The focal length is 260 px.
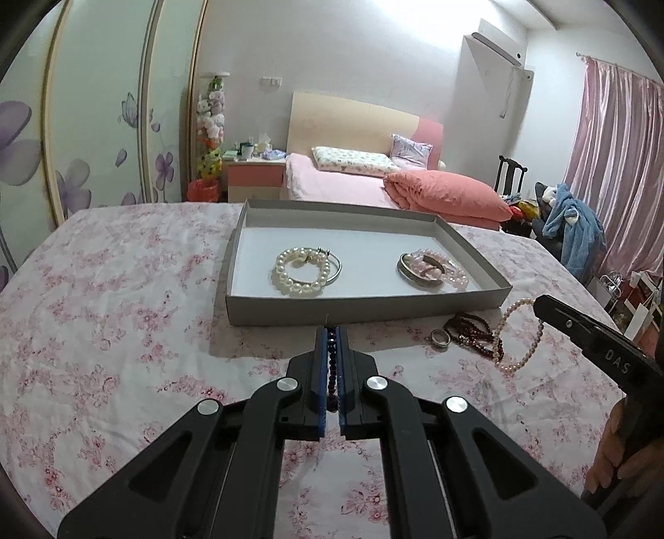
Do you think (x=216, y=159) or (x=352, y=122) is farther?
(x=352, y=122)

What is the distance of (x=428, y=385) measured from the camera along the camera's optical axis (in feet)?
0.609

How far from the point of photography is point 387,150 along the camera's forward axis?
2156 mm

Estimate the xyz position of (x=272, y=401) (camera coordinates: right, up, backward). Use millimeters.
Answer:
(-18, -40, -69)

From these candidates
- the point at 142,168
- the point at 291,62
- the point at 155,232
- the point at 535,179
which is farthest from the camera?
the point at 535,179

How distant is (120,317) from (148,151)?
1489 millimetres

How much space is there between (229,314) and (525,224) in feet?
8.640

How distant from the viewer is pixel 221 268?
26.6 centimetres

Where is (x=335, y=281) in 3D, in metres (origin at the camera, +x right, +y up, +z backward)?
(0.005, -0.013, -0.279)

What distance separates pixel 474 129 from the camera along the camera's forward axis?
7.284 feet

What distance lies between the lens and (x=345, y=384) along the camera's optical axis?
0.267ft

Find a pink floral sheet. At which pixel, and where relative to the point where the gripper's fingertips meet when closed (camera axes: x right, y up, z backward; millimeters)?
(125, 290), offset (-218, 12, -76)

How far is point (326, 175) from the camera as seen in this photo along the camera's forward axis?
168.9 cm

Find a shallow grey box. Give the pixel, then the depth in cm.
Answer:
(365, 305), 21.8 cm

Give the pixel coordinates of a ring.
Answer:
(440, 338)

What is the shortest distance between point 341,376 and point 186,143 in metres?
2.328

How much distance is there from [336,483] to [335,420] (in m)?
0.047

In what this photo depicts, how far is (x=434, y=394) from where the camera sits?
0.179 m

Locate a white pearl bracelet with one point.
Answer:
(301, 270)

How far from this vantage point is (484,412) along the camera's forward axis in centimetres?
16.3

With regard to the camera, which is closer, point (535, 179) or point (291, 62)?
point (291, 62)
